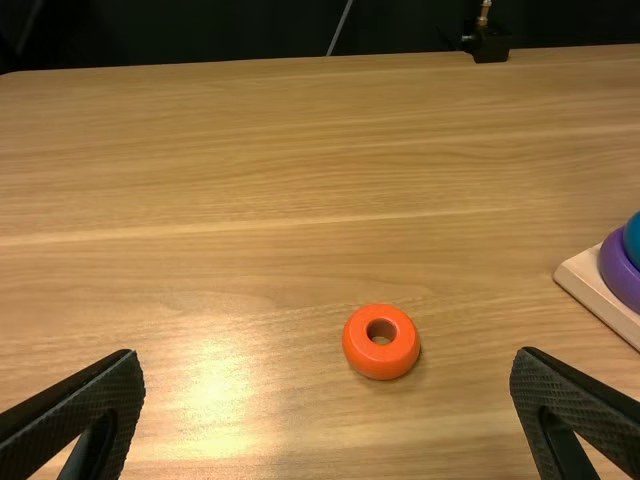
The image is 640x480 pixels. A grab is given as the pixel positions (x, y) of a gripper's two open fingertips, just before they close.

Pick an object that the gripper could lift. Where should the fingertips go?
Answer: [[324, 338], [437, 361]]

